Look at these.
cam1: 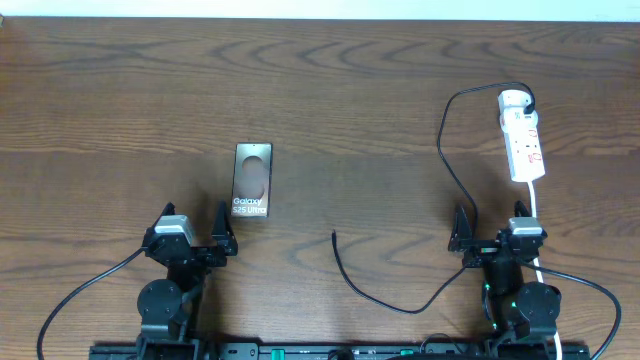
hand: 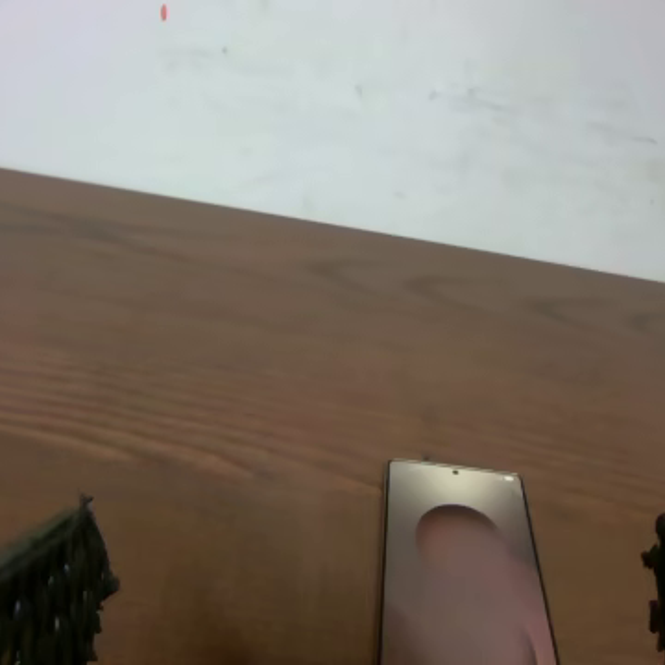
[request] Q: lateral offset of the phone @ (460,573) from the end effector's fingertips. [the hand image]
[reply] 3.1 cm right.
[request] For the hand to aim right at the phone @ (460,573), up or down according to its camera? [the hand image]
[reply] Down.
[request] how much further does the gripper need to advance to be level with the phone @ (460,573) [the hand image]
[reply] 13.5 cm.
